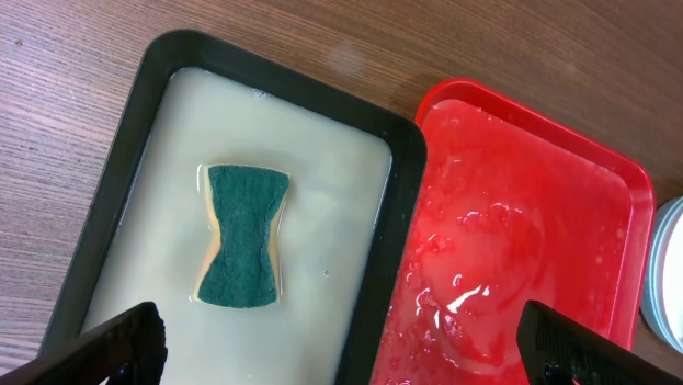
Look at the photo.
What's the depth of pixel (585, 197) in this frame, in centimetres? Maybe 36cm.
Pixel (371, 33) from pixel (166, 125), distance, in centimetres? I get 17cm.
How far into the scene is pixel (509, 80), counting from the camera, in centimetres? Somewhere near 33cm.
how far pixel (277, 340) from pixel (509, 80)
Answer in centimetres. Approximately 30cm.
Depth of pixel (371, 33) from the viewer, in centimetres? Somewhere near 29cm.
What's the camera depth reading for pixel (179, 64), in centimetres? Estimated at 23cm.
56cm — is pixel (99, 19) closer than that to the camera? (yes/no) yes
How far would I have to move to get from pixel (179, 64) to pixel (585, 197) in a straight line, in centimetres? Approximately 38cm.
